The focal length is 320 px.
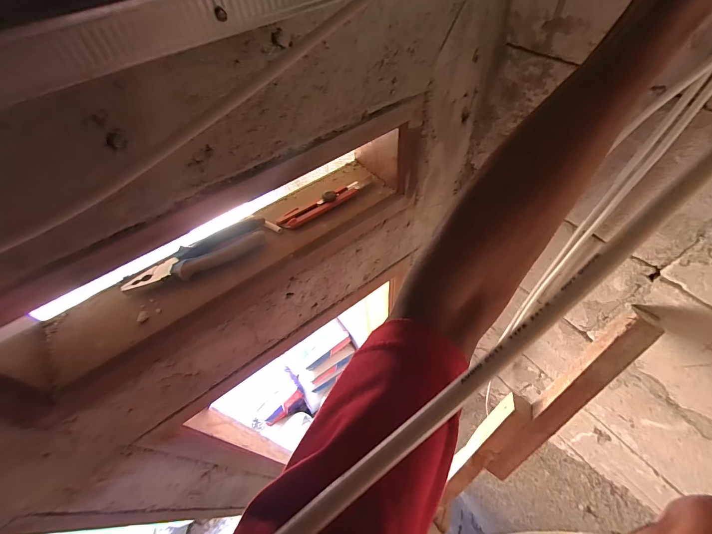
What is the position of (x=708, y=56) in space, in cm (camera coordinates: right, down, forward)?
(32.1, -19.2, 29.1)

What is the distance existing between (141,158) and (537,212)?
0.957 feet

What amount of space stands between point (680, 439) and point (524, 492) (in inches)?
37.41

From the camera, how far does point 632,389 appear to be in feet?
1.889

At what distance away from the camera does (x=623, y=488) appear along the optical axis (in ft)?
2.520

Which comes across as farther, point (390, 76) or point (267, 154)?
point (390, 76)

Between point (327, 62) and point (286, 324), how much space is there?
399 mm

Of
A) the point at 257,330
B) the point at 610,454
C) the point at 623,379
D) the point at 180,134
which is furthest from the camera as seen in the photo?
the point at 610,454

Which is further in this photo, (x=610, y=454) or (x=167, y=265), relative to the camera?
(x=610, y=454)

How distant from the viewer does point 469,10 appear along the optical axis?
0.376 meters

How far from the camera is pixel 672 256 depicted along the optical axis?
1.314ft

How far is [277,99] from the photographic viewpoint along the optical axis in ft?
0.974

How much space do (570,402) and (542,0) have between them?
553 millimetres

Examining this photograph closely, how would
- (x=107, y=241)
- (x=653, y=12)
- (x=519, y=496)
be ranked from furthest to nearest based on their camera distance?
(x=519, y=496) > (x=107, y=241) > (x=653, y=12)

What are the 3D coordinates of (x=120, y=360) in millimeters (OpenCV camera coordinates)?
(-285, 113, 387)

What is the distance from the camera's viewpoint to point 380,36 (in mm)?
323

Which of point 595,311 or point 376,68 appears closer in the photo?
point 376,68

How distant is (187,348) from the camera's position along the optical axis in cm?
44.9

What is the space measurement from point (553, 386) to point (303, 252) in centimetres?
48.0

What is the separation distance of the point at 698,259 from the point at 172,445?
85.9 centimetres

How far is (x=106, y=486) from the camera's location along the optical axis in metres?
0.567

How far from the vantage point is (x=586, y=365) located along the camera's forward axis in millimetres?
486

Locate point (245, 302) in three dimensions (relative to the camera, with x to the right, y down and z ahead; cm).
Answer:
(-15.8, 5.0, 45.8)
